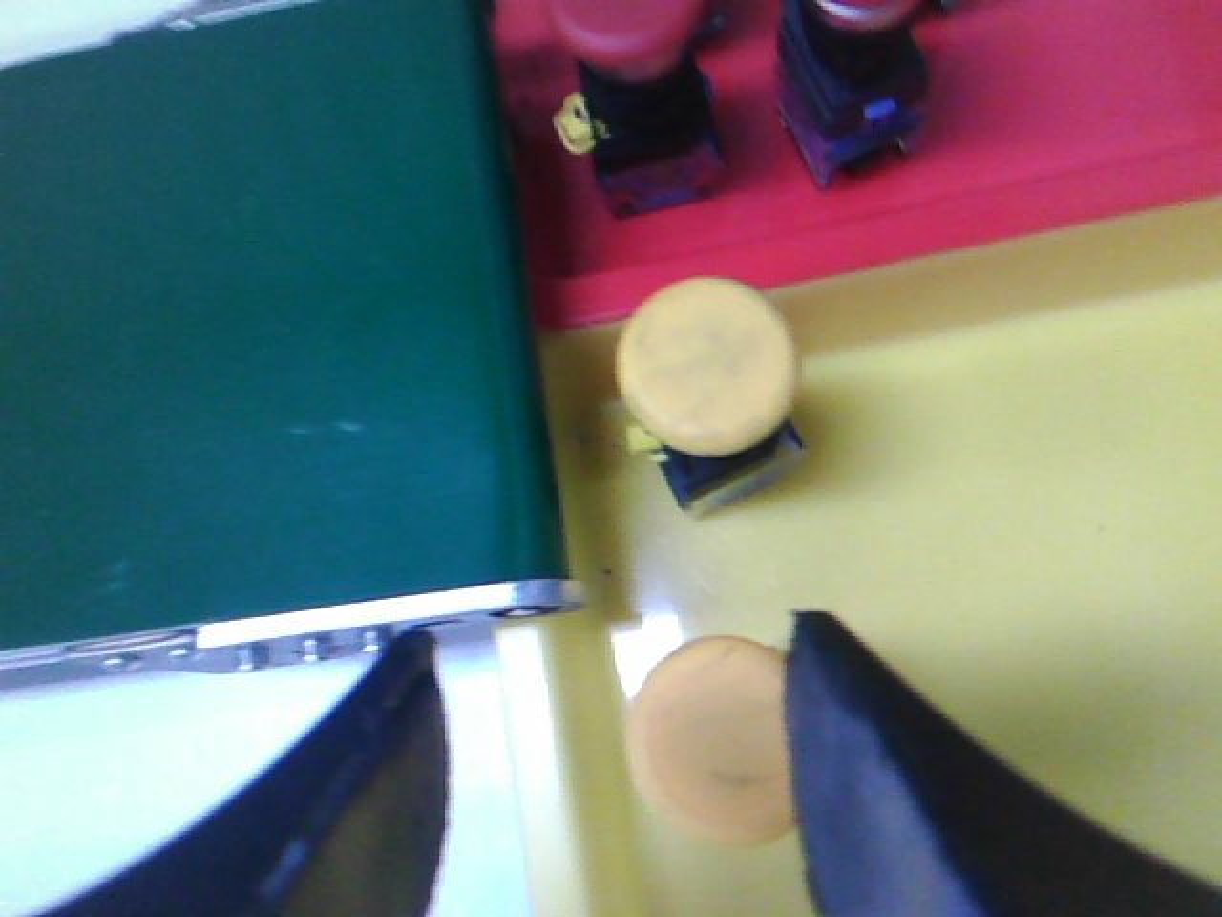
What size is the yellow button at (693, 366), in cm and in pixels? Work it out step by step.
Physical size ≈ 3.7 cm
Edges: (617, 366), (797, 366)
Size in pixels = 797 - 617 = 180 px
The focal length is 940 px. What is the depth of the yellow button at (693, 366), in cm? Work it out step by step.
Depth = focal length × physical size / size in pixels = 940 × 3.7 / 180 = 19.3 cm
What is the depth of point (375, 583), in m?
0.199
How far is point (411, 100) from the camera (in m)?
0.227
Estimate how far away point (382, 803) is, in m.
0.094
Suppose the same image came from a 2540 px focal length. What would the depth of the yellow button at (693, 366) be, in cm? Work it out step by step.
Depth = focal length × physical size / size in pixels = 2540 × 3.7 / 180 = 52.2 cm
